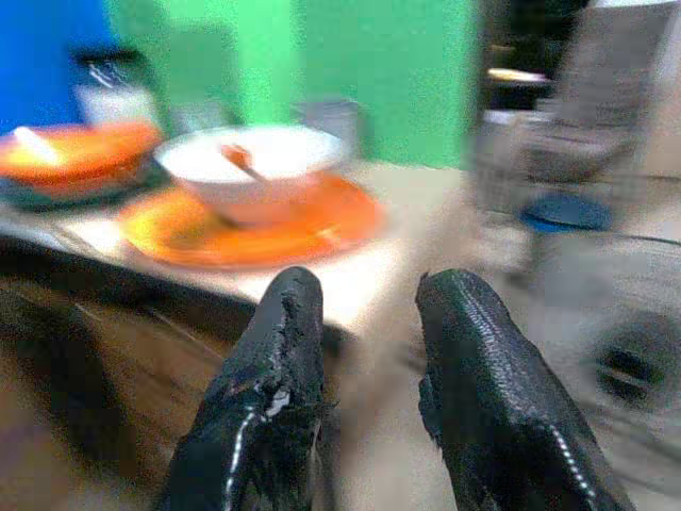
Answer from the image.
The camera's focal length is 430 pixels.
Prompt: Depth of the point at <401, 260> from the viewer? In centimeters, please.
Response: 31.1 centimeters

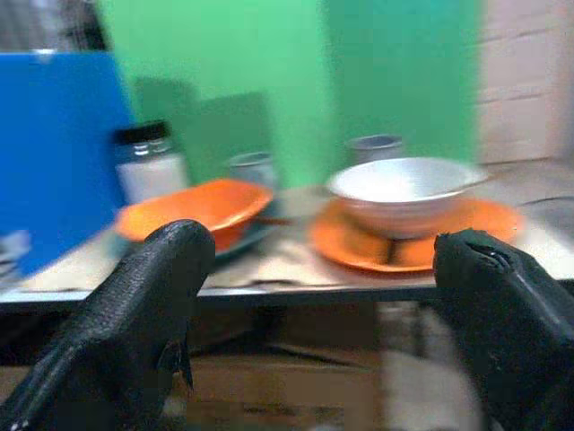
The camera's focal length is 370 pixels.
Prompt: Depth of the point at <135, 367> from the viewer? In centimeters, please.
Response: 6.3 centimeters

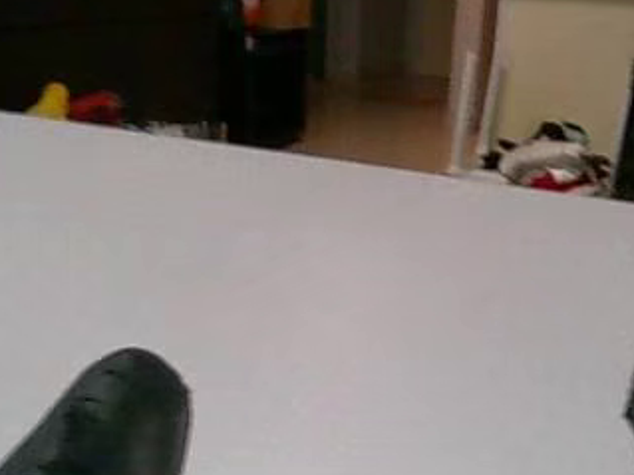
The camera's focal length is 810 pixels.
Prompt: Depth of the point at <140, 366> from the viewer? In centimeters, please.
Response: 9.4 centimeters

